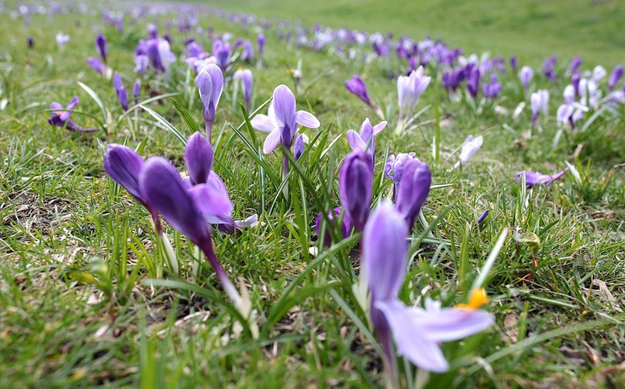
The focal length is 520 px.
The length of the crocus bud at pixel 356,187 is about 0.037 metres.
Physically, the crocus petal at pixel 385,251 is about 0.039 metres in length.
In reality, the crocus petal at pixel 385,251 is 0.018 metres wide.
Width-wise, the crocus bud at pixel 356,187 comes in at 0.016 metres.
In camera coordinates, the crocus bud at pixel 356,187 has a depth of 0.247 metres.
